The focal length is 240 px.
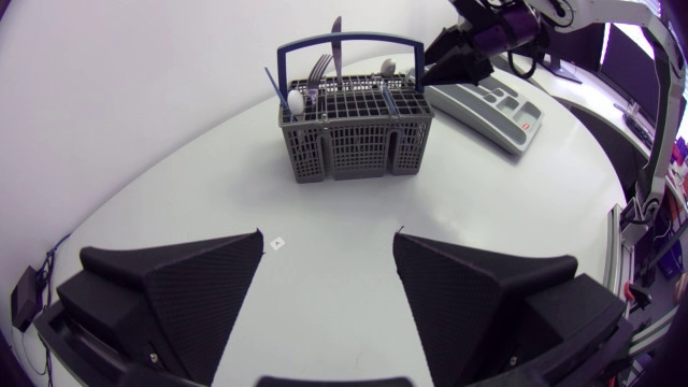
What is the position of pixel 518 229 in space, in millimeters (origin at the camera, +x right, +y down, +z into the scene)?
(297, 87, 303)

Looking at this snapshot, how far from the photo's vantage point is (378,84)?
37.2 centimetres

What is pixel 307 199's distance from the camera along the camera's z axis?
1.241 ft

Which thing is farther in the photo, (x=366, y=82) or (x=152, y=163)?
(x=152, y=163)

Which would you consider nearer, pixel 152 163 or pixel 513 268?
pixel 513 268

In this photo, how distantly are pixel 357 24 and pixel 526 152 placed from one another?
63.5 cm

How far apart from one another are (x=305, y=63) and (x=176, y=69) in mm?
368

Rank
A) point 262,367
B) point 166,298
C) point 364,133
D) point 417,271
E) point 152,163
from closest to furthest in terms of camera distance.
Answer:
point 166,298, point 417,271, point 262,367, point 364,133, point 152,163

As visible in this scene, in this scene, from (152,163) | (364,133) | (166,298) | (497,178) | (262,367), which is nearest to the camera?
(166,298)

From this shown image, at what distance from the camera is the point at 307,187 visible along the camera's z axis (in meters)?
0.396

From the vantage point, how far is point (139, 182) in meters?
0.433

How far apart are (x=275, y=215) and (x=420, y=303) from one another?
0.311m

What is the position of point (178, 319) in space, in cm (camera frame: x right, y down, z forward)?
(-4.0, 3.8, 4.6)

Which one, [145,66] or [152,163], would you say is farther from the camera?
[152,163]

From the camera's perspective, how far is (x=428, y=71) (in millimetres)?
284

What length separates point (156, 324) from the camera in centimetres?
3.8

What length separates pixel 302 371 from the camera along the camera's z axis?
0.678 feet

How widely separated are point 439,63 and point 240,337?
42.4 cm

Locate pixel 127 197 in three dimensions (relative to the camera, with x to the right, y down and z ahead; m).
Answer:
(-0.467, 0.049, 0.403)

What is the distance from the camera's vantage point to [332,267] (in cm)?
29.9

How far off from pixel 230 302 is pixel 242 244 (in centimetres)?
2.3

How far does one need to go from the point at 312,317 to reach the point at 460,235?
23.2 cm

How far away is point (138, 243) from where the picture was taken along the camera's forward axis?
0.324 m
